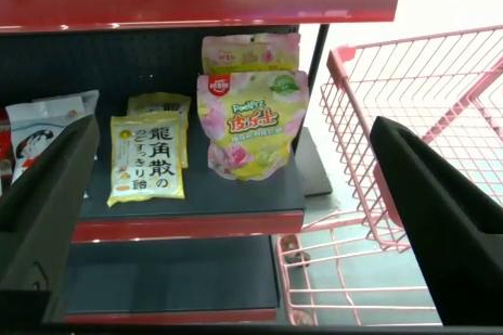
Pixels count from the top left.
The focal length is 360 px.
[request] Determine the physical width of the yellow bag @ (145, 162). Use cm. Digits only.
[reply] 12.1
